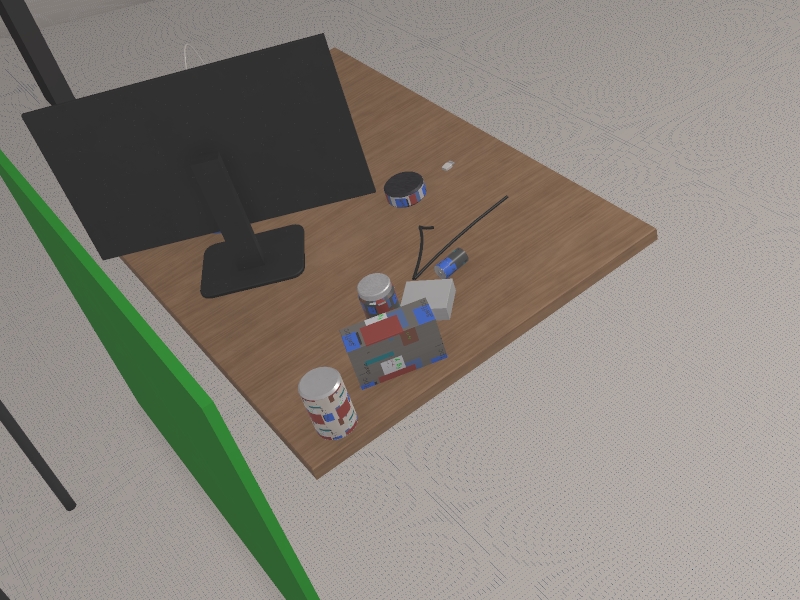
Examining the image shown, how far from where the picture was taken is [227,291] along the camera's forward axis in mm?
2218

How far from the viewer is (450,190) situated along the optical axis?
7.525 ft

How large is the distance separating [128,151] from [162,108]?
0.118 metres

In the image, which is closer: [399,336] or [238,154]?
[399,336]

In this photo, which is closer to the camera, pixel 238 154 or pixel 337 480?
pixel 238 154

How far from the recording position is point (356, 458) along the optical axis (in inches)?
106.63

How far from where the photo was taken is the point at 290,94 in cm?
202.4

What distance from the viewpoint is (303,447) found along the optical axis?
1.869 metres

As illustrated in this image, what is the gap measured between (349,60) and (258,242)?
760mm

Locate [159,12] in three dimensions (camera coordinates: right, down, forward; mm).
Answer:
(-1067, -1275, 4905)

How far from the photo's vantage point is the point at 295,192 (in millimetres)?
2169

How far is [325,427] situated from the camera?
1838mm

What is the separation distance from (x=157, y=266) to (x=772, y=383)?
1.418 metres

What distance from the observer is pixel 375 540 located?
2.514 metres

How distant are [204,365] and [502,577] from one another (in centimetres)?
114.1

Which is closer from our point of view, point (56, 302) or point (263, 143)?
point (263, 143)

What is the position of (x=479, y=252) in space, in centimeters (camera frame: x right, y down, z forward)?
(15.3, -9.1, 212.6)

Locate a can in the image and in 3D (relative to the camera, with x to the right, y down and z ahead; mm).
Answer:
[328, 403], at (-116, 168, 1800)
